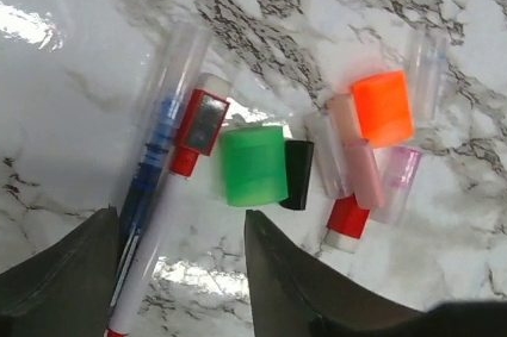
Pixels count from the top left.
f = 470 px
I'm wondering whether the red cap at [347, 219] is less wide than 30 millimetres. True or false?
True

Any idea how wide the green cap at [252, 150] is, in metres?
0.026

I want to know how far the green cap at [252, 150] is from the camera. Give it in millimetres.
187

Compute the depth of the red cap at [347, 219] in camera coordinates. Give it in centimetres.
21.5

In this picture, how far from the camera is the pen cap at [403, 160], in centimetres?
22.5

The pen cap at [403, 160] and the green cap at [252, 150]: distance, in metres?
0.086

